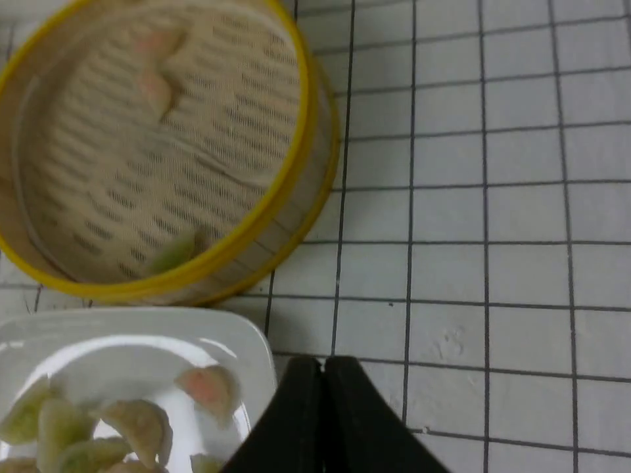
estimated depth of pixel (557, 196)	36.8 cm
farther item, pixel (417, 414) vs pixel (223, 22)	pixel (223, 22)
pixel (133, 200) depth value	42.1 cm
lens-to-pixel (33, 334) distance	43.5 cm
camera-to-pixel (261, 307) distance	39.9 cm
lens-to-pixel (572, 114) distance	38.3 cm
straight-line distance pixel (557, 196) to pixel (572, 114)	5.7 cm
